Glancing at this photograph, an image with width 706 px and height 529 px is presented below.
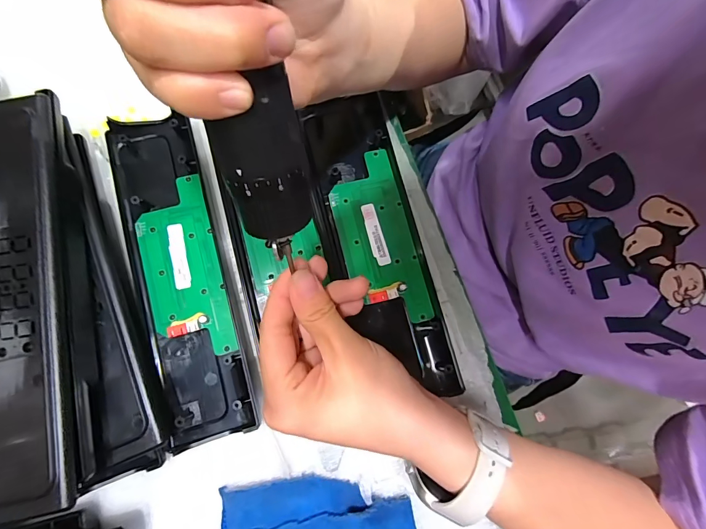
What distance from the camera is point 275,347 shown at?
0.19m

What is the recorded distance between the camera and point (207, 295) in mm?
270

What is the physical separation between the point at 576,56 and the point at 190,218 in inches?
10.94

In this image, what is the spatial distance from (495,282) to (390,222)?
142mm

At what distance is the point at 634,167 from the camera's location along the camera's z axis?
205mm

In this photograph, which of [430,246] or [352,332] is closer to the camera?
[352,332]

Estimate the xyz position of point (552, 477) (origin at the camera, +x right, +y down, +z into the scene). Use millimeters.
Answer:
(120, 129, 222)

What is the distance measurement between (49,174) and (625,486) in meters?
0.42

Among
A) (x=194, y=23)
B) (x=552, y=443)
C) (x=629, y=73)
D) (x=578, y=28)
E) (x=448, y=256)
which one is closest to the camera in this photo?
(x=194, y=23)

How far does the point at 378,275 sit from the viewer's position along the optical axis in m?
0.27

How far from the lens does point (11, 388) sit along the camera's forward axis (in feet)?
0.65

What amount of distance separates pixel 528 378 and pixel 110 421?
43.0 centimetres

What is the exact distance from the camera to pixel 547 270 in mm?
275

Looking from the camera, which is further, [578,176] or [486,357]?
[486,357]

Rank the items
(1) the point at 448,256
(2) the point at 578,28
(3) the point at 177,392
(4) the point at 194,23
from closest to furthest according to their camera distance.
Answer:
(4) the point at 194,23, (2) the point at 578,28, (3) the point at 177,392, (1) the point at 448,256

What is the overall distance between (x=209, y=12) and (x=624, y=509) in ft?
1.10

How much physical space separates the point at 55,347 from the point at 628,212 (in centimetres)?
34.1

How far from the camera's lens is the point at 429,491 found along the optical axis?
207 mm

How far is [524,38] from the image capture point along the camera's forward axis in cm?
25.6

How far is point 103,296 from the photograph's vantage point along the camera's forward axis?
0.25m

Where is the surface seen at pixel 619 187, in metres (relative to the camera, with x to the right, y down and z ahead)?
(0.156, -0.045, 0.216)

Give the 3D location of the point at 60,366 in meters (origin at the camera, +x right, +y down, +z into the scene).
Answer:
(-0.167, 0.059, 0.210)
